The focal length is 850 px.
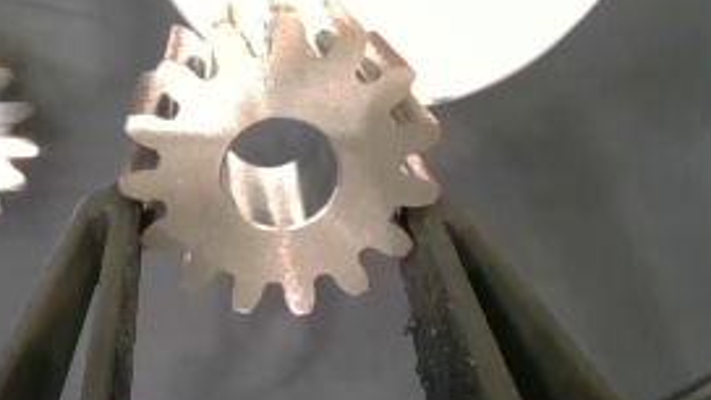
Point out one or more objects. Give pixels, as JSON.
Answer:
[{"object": "smaller gear", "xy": [281, 160]}]

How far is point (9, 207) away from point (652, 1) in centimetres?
19.5

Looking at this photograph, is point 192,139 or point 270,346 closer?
point 192,139

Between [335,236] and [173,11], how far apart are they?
5.17 inches

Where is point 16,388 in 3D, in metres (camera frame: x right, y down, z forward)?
(-0.034, 0.019, 0.080)

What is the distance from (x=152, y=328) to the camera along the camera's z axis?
0.843 ft

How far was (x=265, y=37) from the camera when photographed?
4.17 inches

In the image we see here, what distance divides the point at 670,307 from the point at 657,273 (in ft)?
0.050

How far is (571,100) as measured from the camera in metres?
0.270

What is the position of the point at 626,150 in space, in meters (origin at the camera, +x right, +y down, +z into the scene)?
(0.081, -0.015, 0.282)

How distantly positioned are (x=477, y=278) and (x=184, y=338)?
0.564ft

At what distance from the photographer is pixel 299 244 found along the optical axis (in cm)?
11.6

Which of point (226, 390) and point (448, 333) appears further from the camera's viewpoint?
point (226, 390)

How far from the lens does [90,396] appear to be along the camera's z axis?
0.080 m

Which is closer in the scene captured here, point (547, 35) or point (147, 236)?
point (147, 236)

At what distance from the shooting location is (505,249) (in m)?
0.283

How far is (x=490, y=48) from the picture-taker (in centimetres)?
25.1

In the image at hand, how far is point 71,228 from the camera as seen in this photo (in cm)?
10.3
